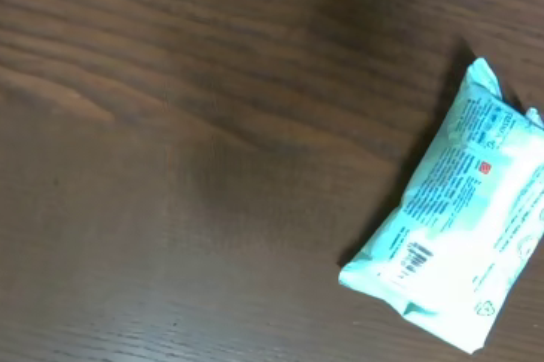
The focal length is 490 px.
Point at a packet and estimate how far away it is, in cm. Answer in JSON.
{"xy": [441, 259], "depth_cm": 23.9}
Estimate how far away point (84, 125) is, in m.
0.259
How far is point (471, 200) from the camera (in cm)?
23.3
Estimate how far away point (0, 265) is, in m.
0.257
